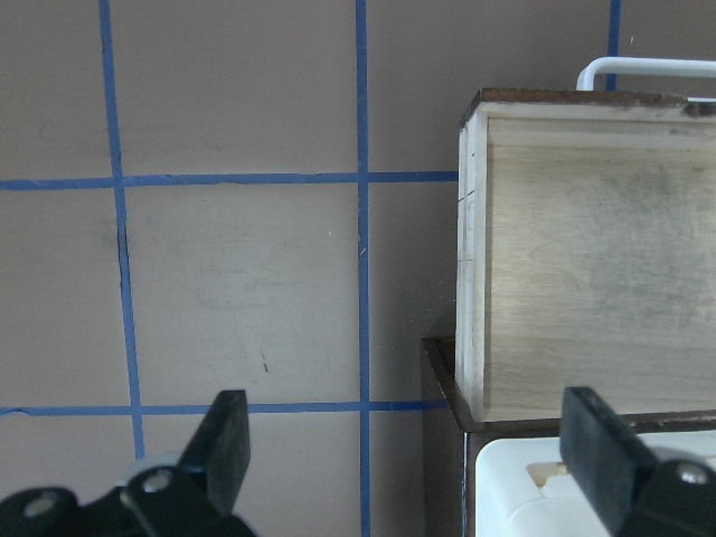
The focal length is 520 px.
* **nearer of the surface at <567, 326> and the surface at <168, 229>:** The surface at <567, 326>.
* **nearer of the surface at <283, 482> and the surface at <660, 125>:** The surface at <660, 125>.
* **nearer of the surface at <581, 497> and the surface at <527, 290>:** The surface at <581, 497>.
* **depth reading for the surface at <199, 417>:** 21.4 inches.
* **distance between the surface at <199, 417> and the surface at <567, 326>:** 14.7 inches.
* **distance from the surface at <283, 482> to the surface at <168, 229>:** 11.4 inches.
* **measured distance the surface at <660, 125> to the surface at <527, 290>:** 5.9 inches.
